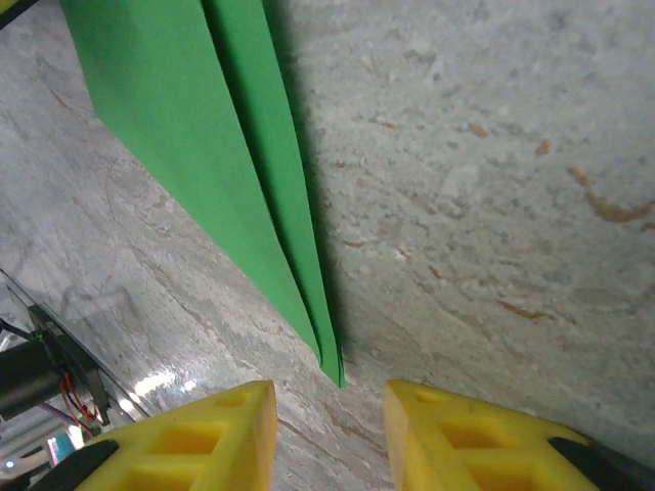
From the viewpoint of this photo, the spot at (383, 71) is 67 mm away.
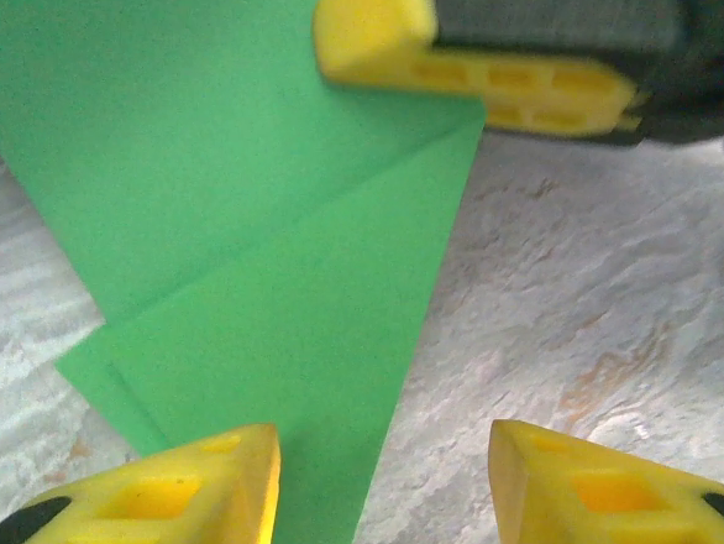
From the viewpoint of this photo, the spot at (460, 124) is 97 mm away.
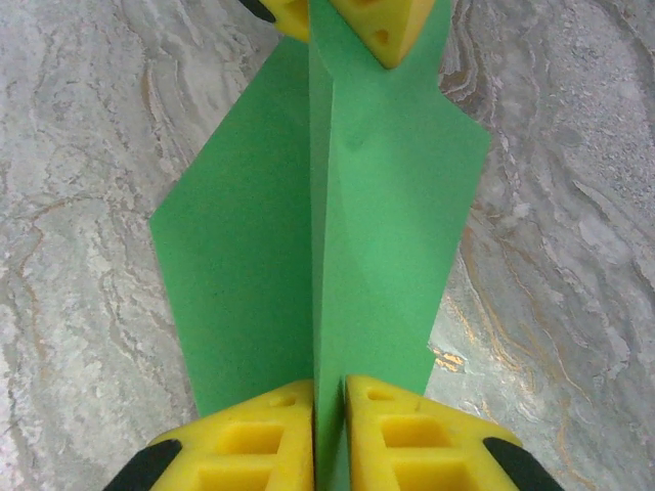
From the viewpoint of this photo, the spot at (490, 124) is 174 mm away.
